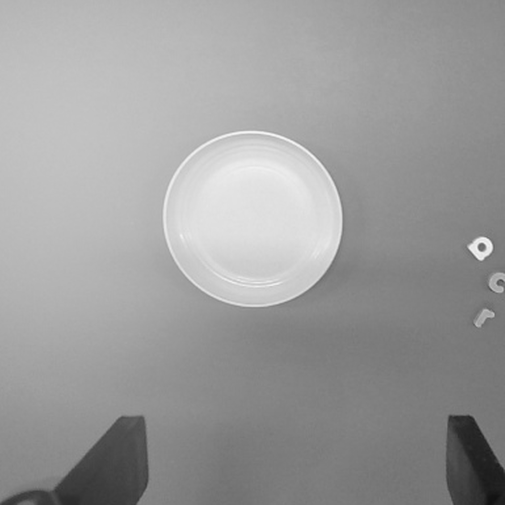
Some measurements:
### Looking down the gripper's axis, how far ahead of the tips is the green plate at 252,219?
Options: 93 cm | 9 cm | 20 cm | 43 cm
43 cm

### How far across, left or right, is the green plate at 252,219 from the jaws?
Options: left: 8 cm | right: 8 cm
left: 8 cm

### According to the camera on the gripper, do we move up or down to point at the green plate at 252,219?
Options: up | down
up

